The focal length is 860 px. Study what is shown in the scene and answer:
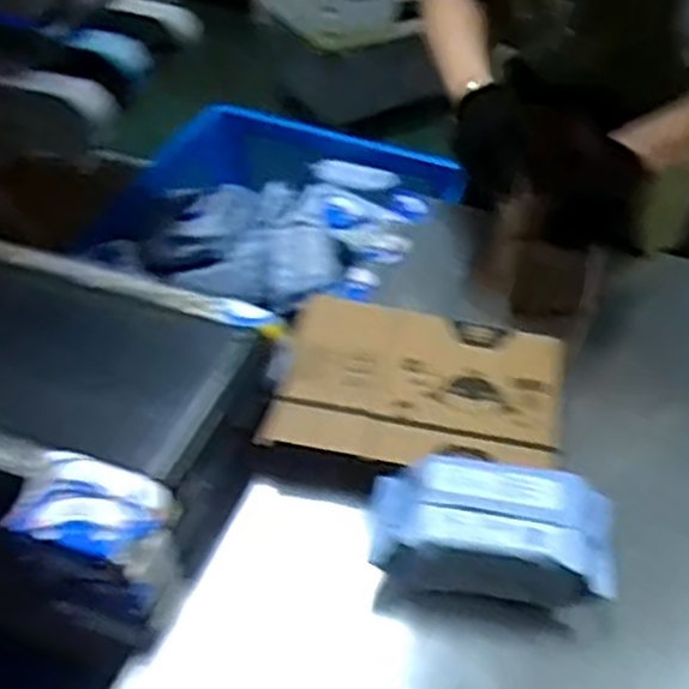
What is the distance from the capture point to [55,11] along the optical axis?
107.4 cm

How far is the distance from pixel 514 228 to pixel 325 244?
0.573 meters

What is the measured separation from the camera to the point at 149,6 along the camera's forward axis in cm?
114.2

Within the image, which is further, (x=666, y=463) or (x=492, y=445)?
(x=666, y=463)

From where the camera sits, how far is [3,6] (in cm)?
106.9

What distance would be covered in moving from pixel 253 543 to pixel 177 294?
26.2 cm

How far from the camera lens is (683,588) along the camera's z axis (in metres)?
1.172

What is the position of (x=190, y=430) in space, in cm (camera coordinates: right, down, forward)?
(-14.2, 8.0, 80.2)

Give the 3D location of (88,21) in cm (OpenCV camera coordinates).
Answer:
(-31.2, -39.6, 110.3)

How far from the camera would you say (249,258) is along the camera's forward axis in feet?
4.706

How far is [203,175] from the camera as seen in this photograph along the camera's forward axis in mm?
1783

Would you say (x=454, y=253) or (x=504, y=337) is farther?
(x=454, y=253)

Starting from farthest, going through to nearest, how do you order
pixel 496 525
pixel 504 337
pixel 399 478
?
1. pixel 504 337
2. pixel 399 478
3. pixel 496 525

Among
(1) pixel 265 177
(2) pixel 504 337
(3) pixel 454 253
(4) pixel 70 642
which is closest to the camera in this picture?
(2) pixel 504 337

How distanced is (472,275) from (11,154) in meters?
0.778

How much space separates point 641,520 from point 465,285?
0.458 meters

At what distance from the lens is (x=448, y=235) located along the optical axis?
1130mm

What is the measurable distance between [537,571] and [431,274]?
0.482 meters

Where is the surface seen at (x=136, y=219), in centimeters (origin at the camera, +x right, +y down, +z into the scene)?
(-38.2, -22.9, 163.0)

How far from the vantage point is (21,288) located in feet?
3.025

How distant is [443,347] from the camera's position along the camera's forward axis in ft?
2.979

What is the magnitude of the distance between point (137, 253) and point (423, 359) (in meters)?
0.693

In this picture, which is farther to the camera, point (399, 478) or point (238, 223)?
point (238, 223)
